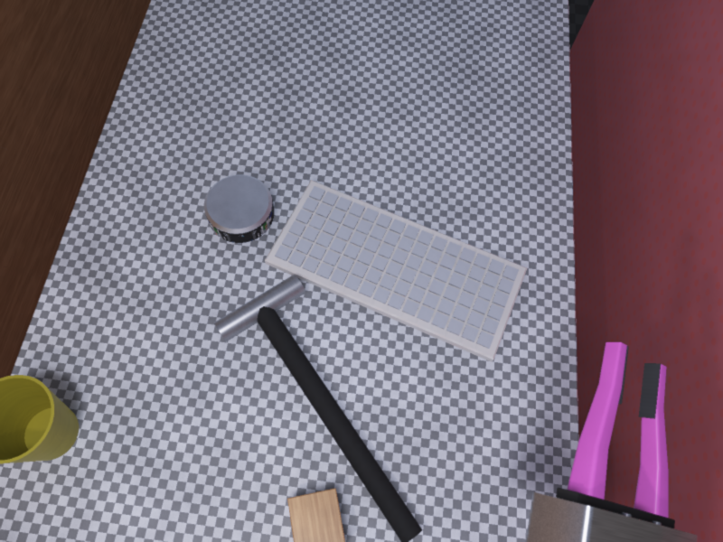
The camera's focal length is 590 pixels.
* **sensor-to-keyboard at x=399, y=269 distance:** 727 mm
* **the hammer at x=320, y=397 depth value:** 652 mm
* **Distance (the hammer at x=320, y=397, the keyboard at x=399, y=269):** 185 mm
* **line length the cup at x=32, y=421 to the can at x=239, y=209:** 332 mm
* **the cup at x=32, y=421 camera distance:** 652 mm
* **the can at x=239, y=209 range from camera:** 733 mm
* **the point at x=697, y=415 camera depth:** 699 mm
